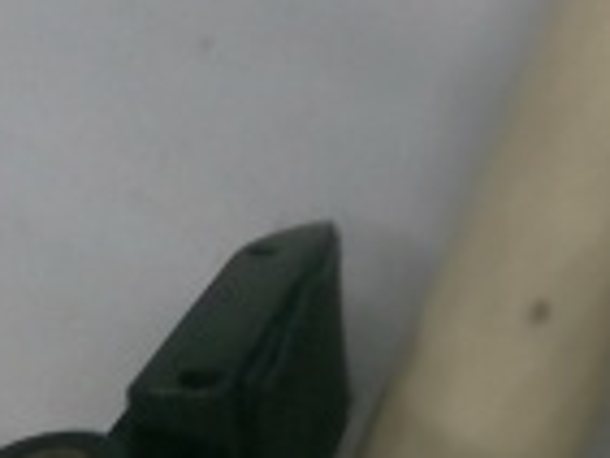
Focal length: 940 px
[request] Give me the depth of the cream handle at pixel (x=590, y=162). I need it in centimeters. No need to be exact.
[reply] 11
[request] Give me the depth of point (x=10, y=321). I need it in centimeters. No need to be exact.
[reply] 14
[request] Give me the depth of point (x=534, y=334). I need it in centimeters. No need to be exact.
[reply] 10
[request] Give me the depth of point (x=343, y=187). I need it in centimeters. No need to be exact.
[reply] 14
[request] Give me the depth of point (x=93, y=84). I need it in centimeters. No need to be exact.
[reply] 15
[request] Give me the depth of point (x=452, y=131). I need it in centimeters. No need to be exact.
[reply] 14
